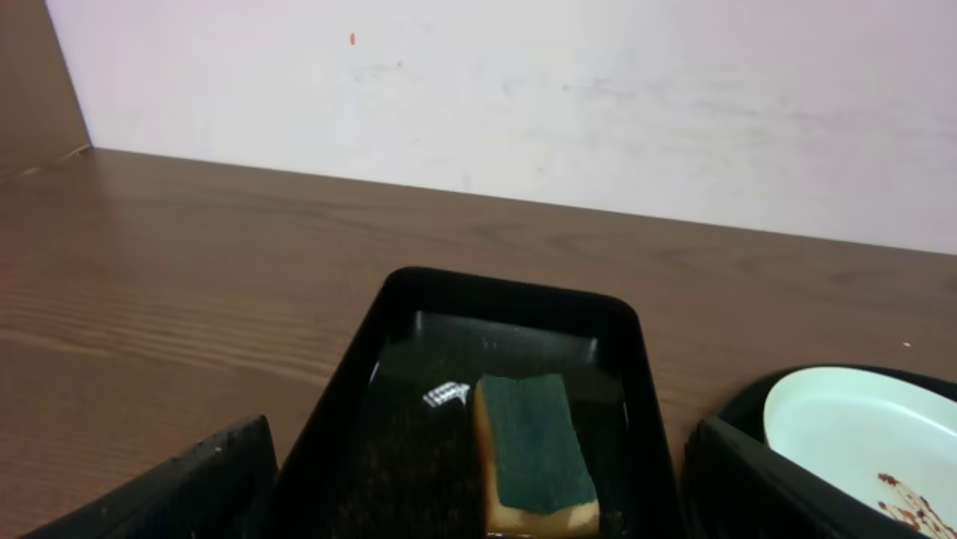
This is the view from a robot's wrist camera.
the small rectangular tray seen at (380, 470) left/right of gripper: Left
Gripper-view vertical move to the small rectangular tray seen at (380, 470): Down
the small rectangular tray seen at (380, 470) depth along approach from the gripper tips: 119 mm
